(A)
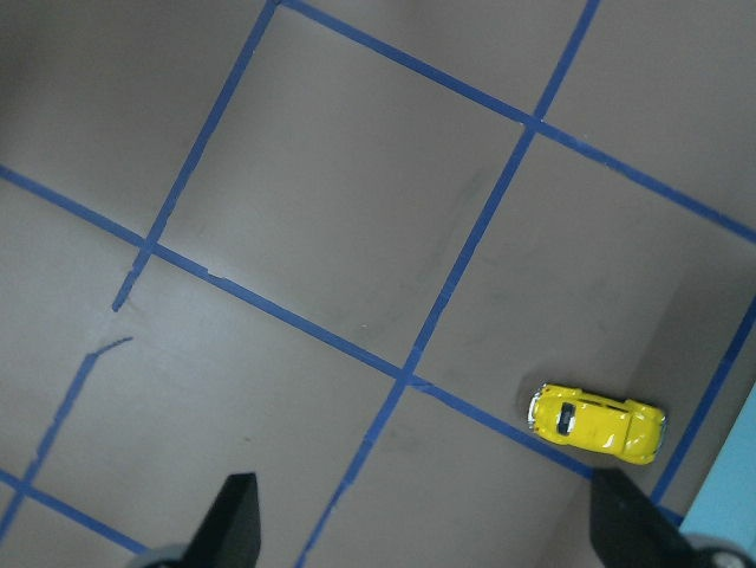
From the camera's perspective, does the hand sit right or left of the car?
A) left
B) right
A
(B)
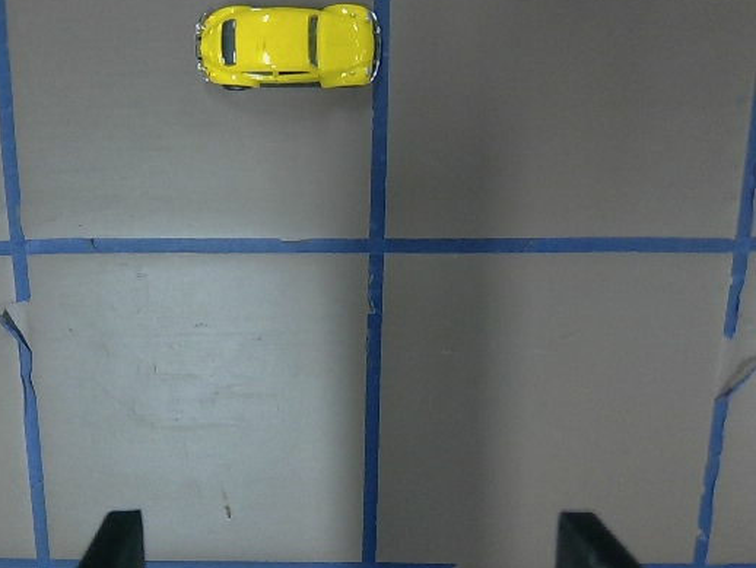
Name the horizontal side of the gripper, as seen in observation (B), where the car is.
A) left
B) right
A
